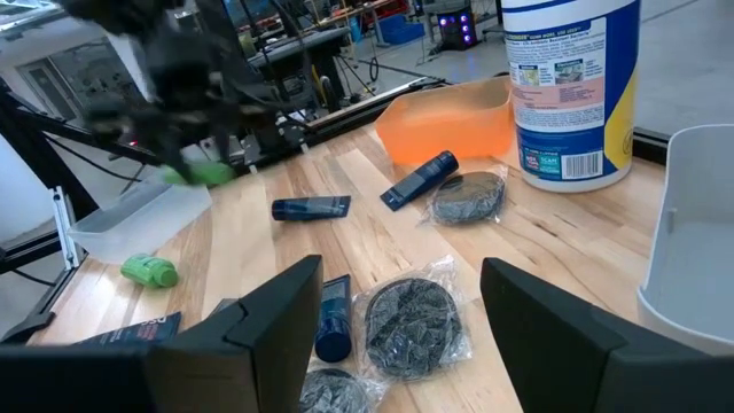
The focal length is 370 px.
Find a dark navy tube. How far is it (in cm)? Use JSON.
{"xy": [429, 176], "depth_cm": 46.1}
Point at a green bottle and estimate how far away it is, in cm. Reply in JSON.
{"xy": [149, 270], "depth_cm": 46.0}
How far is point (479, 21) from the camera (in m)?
4.633
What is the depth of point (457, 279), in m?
0.328
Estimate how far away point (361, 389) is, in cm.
25.8
